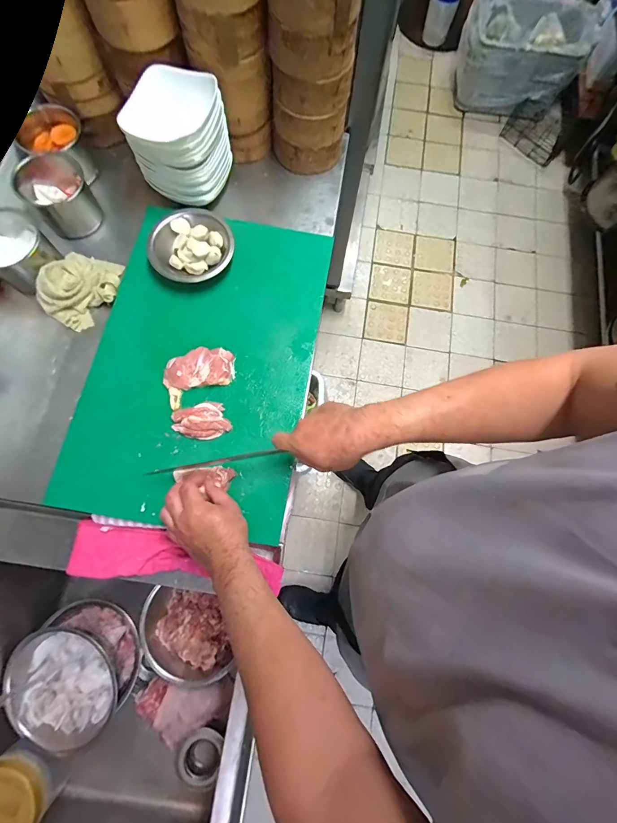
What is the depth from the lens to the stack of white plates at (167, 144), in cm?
63.1
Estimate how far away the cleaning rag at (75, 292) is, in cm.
63.2
